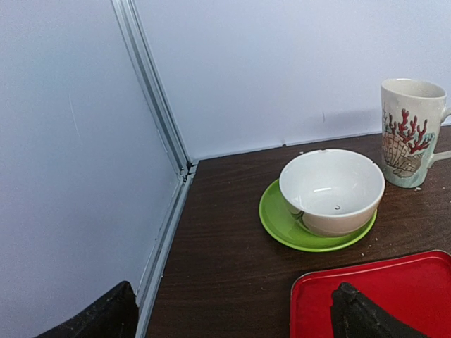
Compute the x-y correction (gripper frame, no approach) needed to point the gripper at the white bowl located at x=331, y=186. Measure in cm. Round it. Right 13 centimeters and down 4 centimeters
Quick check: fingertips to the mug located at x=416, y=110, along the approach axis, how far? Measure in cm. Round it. 16 centimeters
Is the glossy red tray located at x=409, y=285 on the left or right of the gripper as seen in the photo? Right
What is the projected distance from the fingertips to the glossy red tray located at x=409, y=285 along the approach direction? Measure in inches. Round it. 2 inches
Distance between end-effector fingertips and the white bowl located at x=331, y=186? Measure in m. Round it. 0.24 meters
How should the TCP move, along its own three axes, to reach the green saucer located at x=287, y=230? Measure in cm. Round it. Right 6 centimeters, down 8 centimeters and forward 16 centimeters
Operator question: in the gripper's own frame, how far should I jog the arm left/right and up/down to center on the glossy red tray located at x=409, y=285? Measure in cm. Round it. Right 18 centimeters and down 9 centimeters
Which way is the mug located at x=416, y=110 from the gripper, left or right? Right
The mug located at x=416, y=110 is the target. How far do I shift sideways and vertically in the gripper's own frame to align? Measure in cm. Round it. Right 21 centimeters and up 7 centimeters
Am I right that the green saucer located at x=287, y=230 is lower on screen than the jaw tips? No
